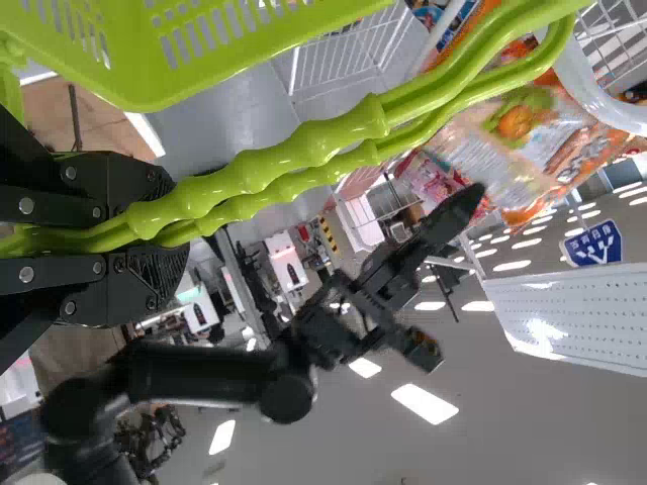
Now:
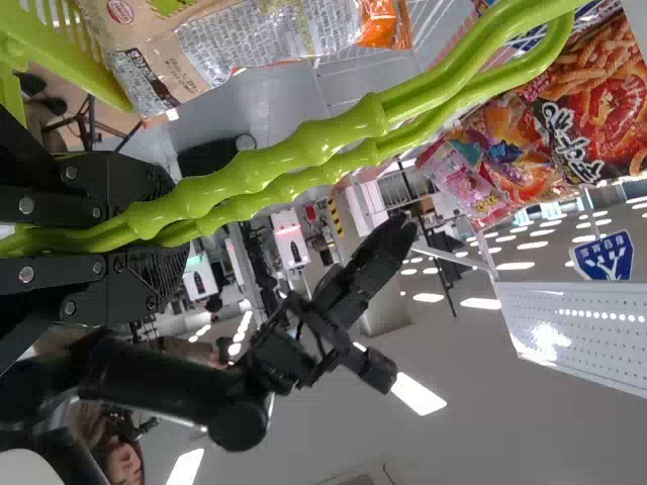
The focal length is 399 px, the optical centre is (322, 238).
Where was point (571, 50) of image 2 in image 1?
hidden
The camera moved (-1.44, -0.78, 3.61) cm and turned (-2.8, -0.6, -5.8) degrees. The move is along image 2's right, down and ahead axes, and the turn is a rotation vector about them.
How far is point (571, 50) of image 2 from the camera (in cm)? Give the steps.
In image 1: hidden, so can't triangulate
Depth by eye ≈ 49.6 cm
